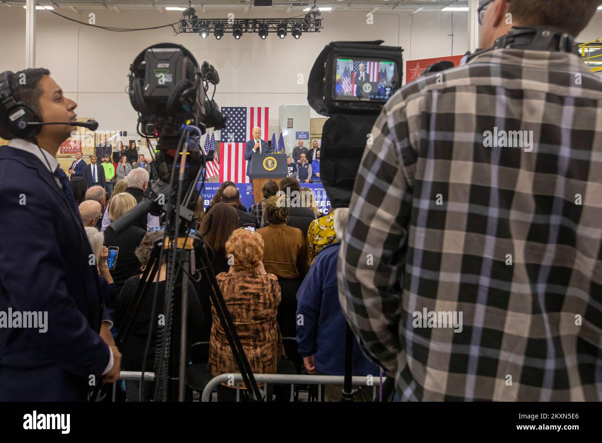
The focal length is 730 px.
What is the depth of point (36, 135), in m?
1.944
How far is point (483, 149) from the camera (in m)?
1.490
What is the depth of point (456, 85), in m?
1.493
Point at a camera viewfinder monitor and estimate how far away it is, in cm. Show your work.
Location: (363, 80)
Edges: (333, 82), (397, 79)
Size in pixels = sqrt((397 - 333)**2 + (82 - 79)**2) = 64 px
Real size ~ 16.5 cm
Depth = focal length * real size / size in pixels = 730 * 16.5 / 64 = 188.2 cm
